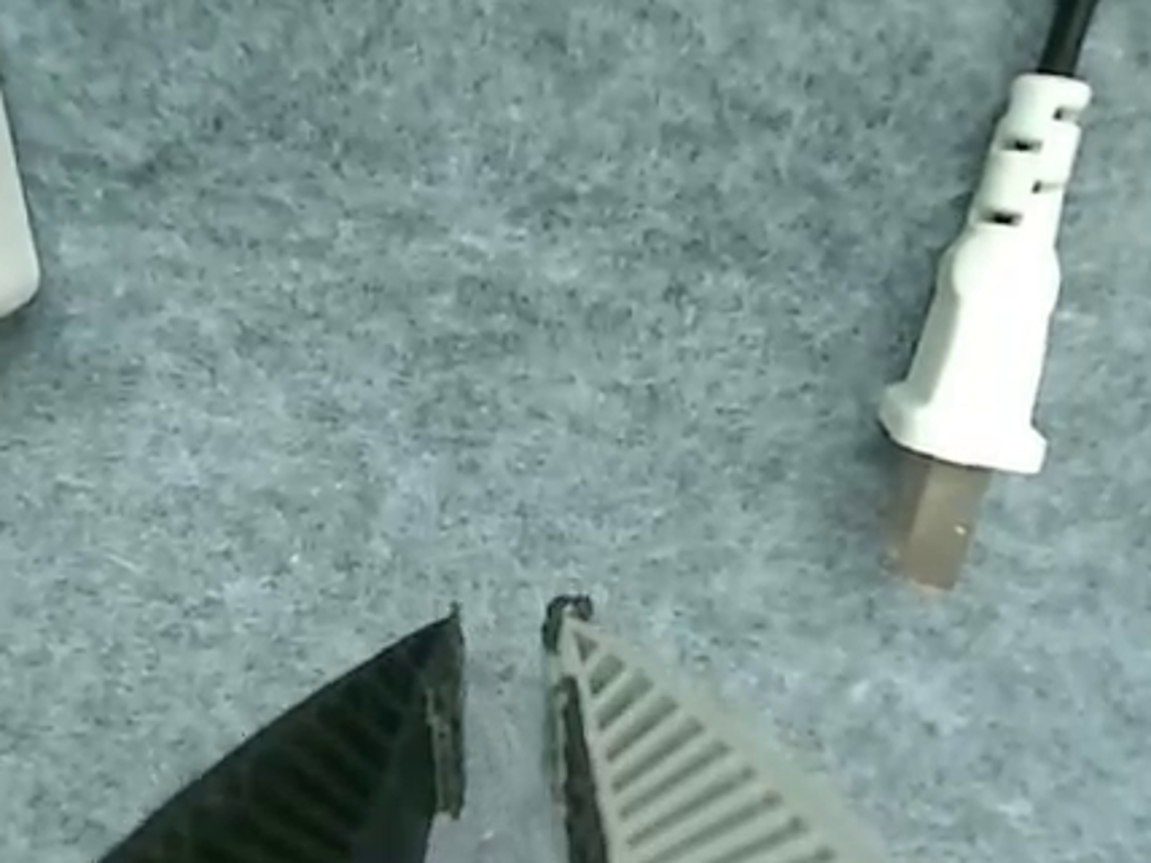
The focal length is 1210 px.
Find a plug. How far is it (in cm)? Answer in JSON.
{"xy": [961, 418], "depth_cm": 12.0}
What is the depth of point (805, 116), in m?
0.130
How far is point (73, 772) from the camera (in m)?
0.169
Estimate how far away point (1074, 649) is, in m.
0.152
